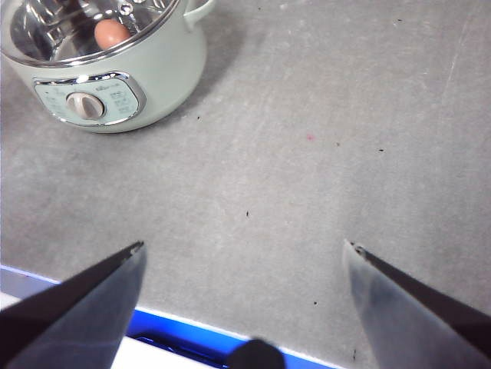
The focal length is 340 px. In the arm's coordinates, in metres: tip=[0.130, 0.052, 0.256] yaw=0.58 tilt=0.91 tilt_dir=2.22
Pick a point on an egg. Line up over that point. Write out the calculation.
Egg: pixel (110, 32)
Spot straight below the gripper: (269, 335)
Gap right in the image ≈ -0.200 m
Gap up in the image ≈ 0.352 m
Image right, in the arm's axes = (cos(yaw), sin(yaw)) = (cos(0.58), sin(0.58)) = (0.836, 0.548)
Image up, in the arm's axes = (-sin(yaw), cos(yaw)) = (-0.548, 0.836)
Move = gap right × image right + gap up × image up = -0.200 × (0.836, 0.548) + 0.352 × (-0.548, 0.836) = (-0.360, 0.185) m
New position = tip + move = (0.130, 0.052) + (-0.360, 0.185) = (-0.230, 0.237) m
Length of the move = √((-0.360)² + 0.185²) = 0.405 m
Lined up before moving (within 0.02 m)? 0.405 ≥ 0.02, so no
